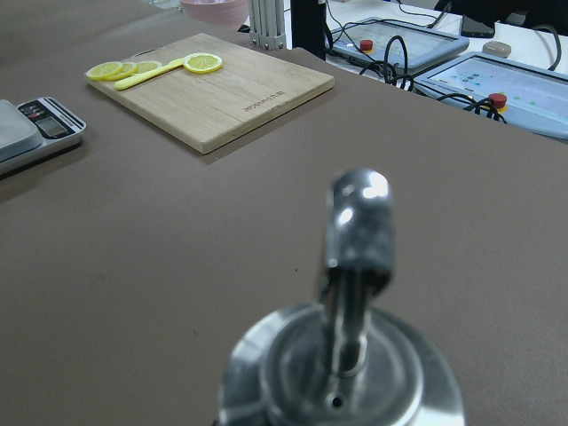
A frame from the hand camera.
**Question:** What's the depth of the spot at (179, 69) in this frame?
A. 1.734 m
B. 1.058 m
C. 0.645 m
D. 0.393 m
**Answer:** C.

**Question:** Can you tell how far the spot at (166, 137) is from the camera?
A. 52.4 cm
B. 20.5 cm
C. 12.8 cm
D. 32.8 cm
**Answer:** A.

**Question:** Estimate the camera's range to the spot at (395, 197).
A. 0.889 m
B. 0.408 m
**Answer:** B.

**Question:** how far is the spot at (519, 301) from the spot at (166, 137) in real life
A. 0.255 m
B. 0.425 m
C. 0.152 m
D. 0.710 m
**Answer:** B.

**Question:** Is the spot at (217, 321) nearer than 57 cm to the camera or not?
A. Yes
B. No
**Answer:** A.

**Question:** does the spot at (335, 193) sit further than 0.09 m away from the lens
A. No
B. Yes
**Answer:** B.

